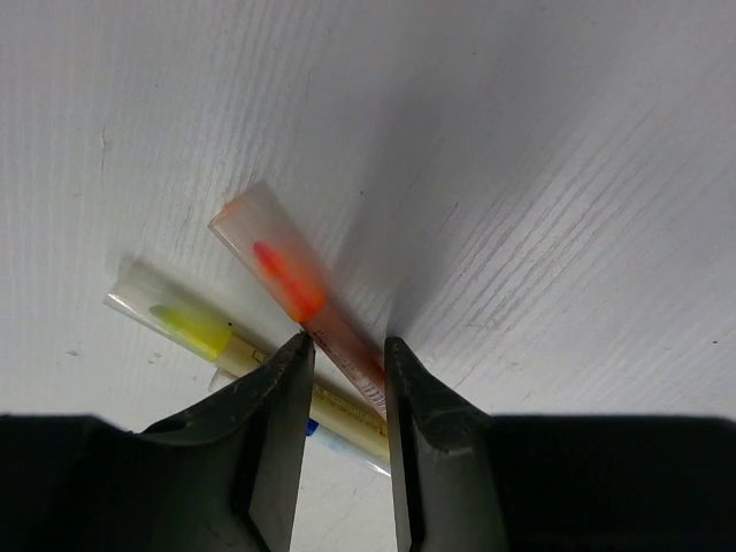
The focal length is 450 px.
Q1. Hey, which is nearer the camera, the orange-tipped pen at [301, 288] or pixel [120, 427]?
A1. pixel [120, 427]

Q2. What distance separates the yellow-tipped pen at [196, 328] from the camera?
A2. 14.4cm

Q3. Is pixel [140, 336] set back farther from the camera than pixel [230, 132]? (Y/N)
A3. Y

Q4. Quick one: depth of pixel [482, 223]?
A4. 12.2cm

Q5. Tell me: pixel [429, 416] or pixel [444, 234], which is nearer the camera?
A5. pixel [429, 416]

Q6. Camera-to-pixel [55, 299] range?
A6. 15.9cm

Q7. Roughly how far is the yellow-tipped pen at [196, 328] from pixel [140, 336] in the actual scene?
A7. 3.5cm

